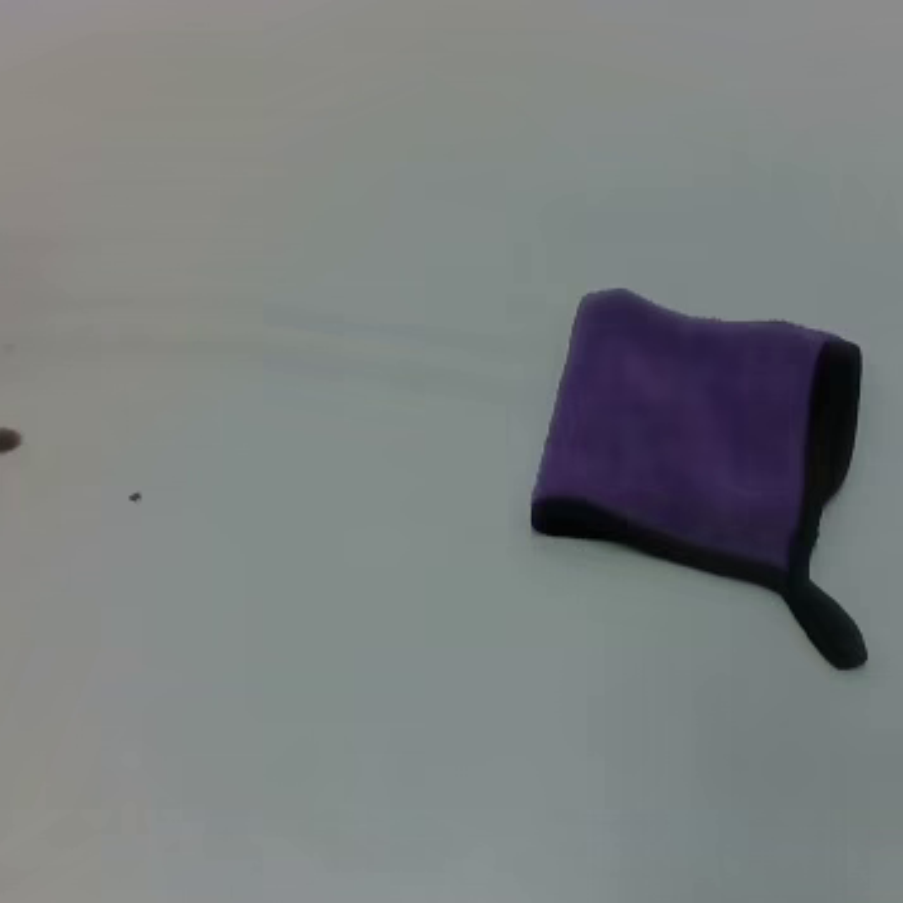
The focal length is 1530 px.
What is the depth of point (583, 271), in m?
0.660
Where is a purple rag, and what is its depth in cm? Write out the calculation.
Position in the image: (701, 436)
Edge pixels: (548, 432), (829, 499)
Apparent span = √((829 − 548)² + (499 − 432)²) = 289 px
Real span ≈ 10.9 cm
Depth = focal length × real span / apparent span = 1530 × 10.9 / 289 = 57.7 cm
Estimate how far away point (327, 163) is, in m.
0.694
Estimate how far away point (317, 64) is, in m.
0.731
